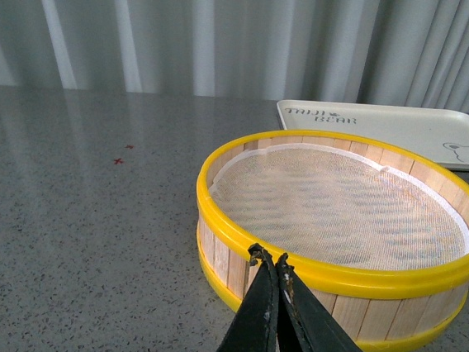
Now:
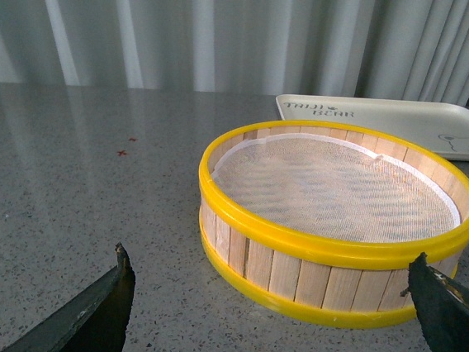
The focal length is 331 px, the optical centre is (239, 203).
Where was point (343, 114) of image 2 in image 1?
[346, 120]
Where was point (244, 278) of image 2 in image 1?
hidden
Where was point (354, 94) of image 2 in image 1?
[357, 99]
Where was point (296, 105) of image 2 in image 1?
[298, 111]
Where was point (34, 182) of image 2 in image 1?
[26, 192]
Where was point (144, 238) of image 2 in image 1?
[139, 254]
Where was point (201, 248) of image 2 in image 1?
[199, 266]
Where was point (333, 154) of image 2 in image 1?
[336, 165]
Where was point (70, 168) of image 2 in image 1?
[64, 178]
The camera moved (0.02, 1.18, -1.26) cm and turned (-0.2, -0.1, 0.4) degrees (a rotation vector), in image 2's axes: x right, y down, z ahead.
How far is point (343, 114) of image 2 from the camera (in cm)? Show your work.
Same point in image 1: (346, 120)
Lens distortion: small
Without the rotation = (346, 120) rotated by (0.2, 0.1, -0.4) degrees = (346, 118)
Disparity in y = 118 − 114 = 4 px, too small to triangulate
Depth by eye ≈ 62.9 cm
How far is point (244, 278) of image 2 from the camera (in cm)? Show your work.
Same point in image 1: hidden, so can't triangulate
Depth by eye ≈ 22.4 cm
